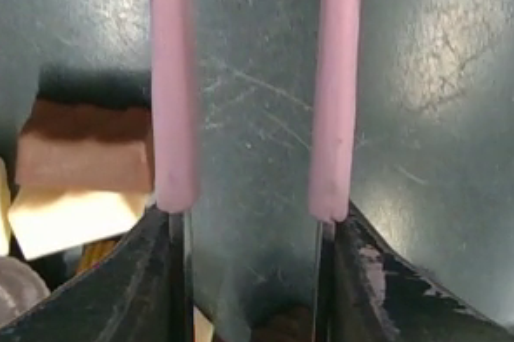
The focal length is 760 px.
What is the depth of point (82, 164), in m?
0.192
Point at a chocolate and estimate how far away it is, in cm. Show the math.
Position in the image: (86, 149)
Opposite edges: (83, 188), (87, 105)
Apparent span = √((87 - 83)² + (188 - 105)²) = 83 px
Actual span ≈ 2.2 cm
Depth = focal length · actual span / apparent span = 760 · 2.2 / 83 = 20.1 cm
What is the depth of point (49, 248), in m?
0.209
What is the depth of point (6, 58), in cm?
19.7
